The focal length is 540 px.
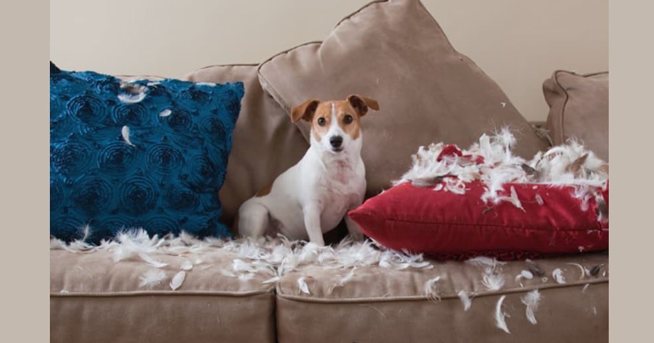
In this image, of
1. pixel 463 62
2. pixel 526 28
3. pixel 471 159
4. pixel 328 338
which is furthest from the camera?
pixel 526 28

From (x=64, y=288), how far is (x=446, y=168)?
31.0 inches

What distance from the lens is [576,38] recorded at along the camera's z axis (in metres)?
2.00

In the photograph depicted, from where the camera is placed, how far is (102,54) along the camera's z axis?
2.05m

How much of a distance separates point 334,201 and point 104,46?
1165 mm

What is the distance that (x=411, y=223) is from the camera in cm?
101

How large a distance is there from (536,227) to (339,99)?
0.76 meters

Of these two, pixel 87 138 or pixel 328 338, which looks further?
pixel 87 138

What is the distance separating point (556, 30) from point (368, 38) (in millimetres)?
823

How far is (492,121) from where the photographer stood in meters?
1.55

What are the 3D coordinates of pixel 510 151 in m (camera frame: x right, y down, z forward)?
(0.48, -0.05, 1.42)

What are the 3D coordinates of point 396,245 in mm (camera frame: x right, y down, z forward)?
(134, 144, 1048)

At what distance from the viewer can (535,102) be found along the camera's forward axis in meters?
2.02

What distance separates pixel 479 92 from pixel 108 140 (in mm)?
1027

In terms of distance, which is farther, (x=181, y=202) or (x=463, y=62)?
(x=463, y=62)

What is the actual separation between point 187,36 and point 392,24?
0.83 meters

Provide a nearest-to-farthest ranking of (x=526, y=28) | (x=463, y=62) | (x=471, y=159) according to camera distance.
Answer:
(x=471, y=159) < (x=463, y=62) < (x=526, y=28)

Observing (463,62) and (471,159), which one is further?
(463,62)

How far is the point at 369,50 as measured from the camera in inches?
63.4

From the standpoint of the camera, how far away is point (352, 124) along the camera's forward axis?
1456 millimetres

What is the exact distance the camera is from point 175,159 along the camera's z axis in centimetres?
136

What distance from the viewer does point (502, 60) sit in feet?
6.61

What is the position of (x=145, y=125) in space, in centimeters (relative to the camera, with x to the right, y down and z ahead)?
(-46, -12, 137)
